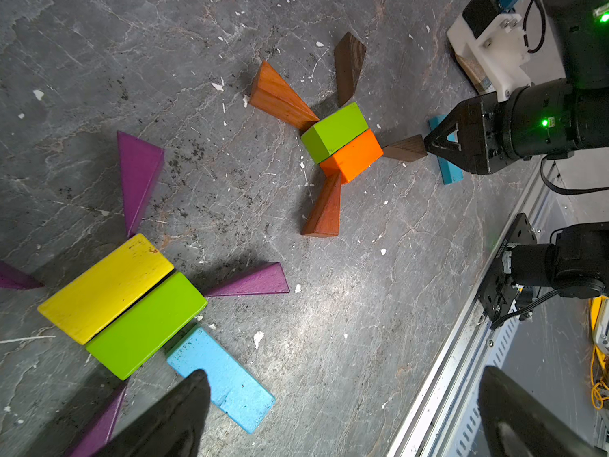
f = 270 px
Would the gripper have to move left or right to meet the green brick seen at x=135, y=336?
left

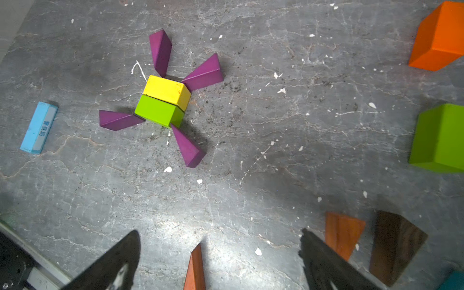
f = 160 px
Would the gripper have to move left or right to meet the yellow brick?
left

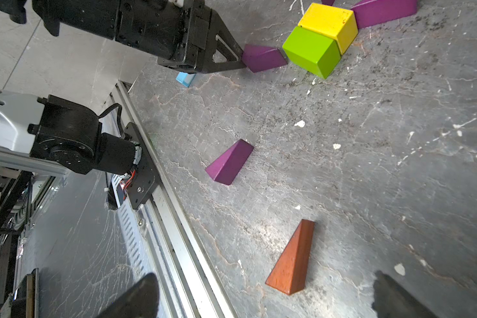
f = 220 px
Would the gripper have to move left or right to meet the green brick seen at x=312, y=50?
right

